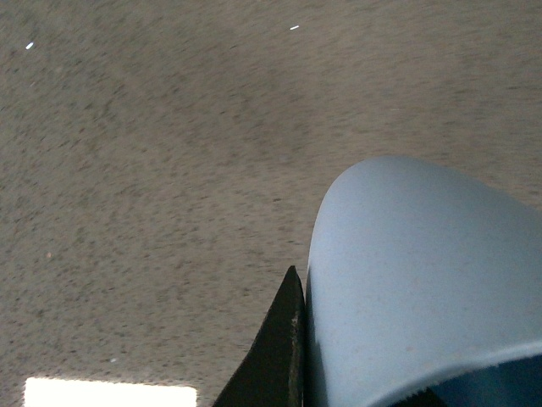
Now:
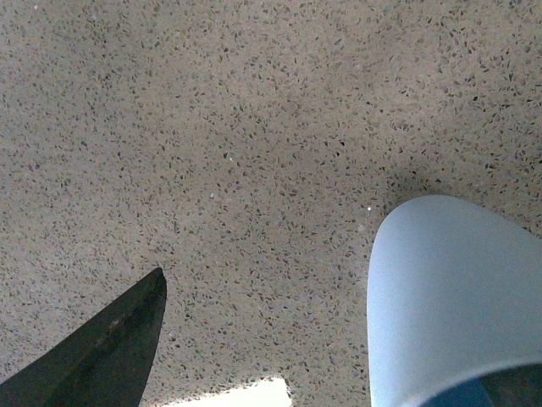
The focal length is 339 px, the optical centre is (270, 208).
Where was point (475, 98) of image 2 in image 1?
out of view
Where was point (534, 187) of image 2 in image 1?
out of view
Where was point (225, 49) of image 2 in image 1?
out of view
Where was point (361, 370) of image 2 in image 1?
out of view
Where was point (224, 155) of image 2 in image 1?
out of view
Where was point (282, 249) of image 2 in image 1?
out of view
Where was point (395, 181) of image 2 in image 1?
out of view
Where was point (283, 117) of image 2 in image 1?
out of view
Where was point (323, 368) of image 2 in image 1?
out of view
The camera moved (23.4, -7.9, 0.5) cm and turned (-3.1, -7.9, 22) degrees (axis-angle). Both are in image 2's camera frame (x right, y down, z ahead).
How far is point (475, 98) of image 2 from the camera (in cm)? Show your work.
Match in image 1: out of view, so can't triangulate
Depth: about 16.1 cm
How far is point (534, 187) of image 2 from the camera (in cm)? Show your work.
Match in image 1: out of view, so can't triangulate
Depth: about 15.9 cm
